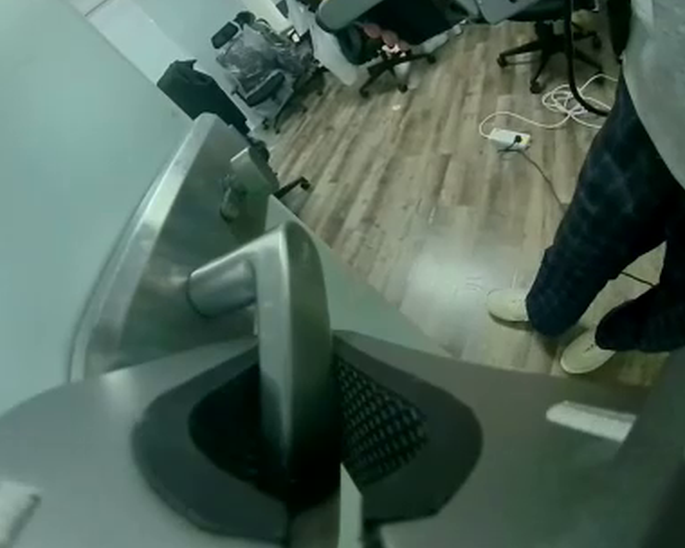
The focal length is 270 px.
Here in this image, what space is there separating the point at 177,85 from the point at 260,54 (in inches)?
56.43

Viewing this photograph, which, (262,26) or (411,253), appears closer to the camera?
(411,253)

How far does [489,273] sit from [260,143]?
1.33 metres

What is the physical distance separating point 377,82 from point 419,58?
14.99 inches

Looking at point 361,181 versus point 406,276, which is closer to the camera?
point 406,276

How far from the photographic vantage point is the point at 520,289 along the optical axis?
2.852ft

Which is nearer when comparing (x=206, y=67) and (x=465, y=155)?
(x=465, y=155)

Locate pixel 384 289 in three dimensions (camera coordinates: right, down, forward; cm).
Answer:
(17.5, 6.5, 115.2)

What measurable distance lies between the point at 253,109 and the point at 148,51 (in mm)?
1269

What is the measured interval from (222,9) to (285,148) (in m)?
2.00

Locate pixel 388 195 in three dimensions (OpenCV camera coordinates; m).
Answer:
(0.239, -0.387, 1.325)

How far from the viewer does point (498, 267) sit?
940 mm

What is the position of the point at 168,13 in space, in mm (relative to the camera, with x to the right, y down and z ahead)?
(-1741, -2552, 1524)

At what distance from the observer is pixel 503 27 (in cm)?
127.8

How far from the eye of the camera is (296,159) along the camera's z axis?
1.95 meters

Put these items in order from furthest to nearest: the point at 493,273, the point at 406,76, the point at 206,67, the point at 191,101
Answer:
the point at 206,67, the point at 406,76, the point at 191,101, the point at 493,273

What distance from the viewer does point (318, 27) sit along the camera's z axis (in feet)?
4.16

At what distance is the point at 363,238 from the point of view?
1312mm

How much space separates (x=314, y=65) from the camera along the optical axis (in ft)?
7.02

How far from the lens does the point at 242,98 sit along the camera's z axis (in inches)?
90.73

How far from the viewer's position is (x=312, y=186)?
1.69 meters

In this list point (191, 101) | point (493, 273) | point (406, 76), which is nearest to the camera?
point (493, 273)

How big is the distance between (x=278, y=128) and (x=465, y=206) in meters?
2.12
